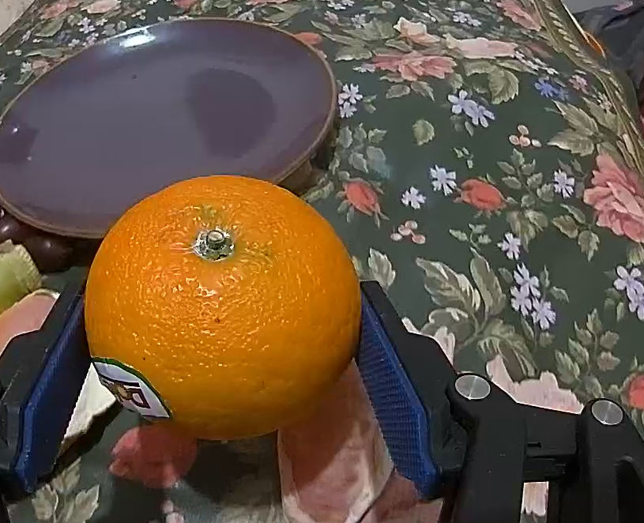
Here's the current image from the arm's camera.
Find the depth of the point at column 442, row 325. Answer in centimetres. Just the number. 17.9
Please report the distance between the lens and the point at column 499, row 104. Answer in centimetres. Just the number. 26.5
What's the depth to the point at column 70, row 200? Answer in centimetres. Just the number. 20.8
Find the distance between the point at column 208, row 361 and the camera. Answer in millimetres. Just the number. 86
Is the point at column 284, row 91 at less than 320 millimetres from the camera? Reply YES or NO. YES
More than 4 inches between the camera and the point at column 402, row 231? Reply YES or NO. YES
